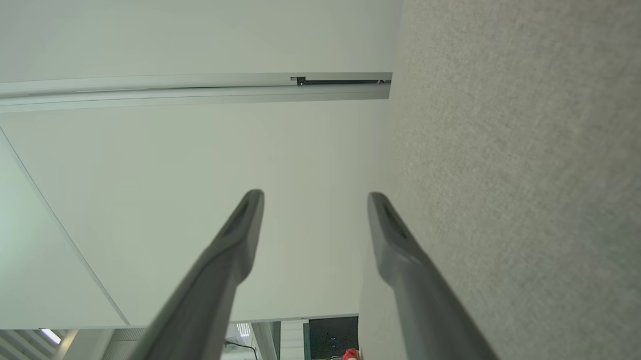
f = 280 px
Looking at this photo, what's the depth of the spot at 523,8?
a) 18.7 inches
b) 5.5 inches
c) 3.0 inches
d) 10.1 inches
b
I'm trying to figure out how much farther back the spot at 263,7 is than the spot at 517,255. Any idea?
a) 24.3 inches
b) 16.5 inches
b
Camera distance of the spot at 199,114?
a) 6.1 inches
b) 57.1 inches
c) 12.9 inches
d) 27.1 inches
d
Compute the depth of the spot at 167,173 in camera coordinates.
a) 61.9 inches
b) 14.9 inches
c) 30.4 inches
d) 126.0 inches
c
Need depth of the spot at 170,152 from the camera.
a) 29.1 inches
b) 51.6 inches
a
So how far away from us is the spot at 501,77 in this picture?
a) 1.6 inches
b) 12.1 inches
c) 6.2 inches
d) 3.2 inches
c
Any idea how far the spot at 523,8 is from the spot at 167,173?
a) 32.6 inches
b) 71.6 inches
a
